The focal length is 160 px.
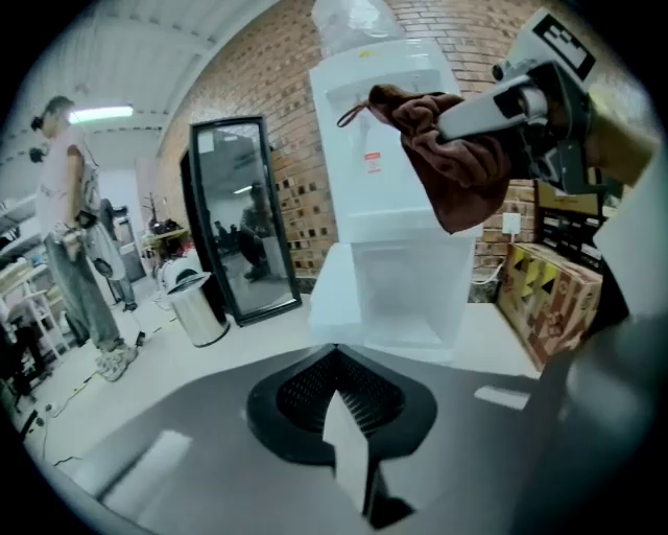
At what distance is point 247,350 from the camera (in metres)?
0.59

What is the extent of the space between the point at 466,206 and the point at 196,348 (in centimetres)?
107.2

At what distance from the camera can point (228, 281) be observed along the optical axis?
674mm

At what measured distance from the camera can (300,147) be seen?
0.70 metres

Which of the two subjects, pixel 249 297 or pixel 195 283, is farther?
pixel 249 297

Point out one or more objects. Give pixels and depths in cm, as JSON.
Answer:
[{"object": "white dispenser cabinet", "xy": [401, 293], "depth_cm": 39.0}]

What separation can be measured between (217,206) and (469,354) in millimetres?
1155

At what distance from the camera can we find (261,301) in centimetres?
79.2

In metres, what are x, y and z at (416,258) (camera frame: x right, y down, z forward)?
(0.192, -0.016, 0.334)

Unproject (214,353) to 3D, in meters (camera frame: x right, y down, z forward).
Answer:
(-0.549, 0.408, 0.569)

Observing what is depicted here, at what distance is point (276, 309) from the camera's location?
809 millimetres

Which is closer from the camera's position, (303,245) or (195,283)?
(195,283)

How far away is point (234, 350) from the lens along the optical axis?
590mm

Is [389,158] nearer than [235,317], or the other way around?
[389,158]

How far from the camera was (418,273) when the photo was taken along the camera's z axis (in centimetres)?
34.7

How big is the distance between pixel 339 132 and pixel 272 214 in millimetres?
539

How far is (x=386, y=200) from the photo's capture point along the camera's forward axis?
30.9 cm

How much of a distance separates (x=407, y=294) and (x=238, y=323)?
0.80 m
